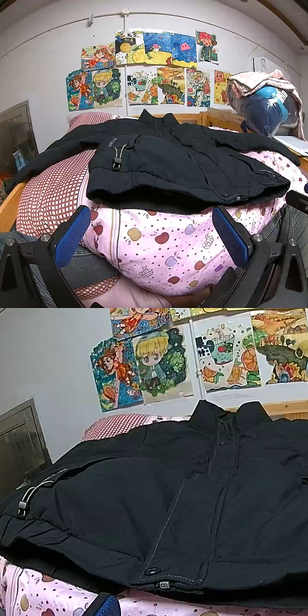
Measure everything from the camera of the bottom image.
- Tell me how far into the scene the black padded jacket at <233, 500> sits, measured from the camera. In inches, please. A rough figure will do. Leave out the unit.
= 12
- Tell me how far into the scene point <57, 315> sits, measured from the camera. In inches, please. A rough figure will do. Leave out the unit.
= 55
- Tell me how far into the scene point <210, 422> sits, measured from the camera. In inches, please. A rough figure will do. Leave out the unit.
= 29
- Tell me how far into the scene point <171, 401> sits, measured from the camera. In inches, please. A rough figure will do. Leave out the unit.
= 53
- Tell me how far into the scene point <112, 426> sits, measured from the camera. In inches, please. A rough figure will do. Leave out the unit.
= 33
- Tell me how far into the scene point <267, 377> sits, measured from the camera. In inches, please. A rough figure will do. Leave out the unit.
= 46
